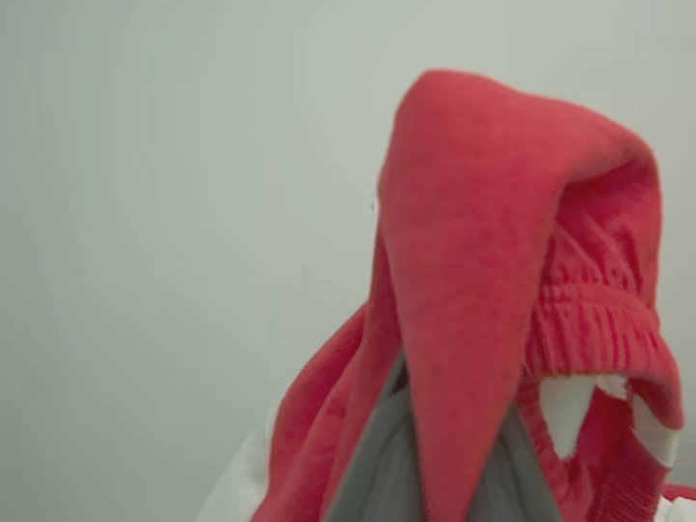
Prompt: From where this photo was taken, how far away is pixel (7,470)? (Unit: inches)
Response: ~27.9 in

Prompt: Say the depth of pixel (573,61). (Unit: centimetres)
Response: ~58.7 cm

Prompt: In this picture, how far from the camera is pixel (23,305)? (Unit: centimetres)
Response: ~67.0 cm

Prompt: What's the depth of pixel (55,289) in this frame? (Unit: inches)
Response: ~26.2 in

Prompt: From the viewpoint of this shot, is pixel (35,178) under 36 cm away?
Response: No

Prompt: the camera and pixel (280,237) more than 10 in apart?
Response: Yes

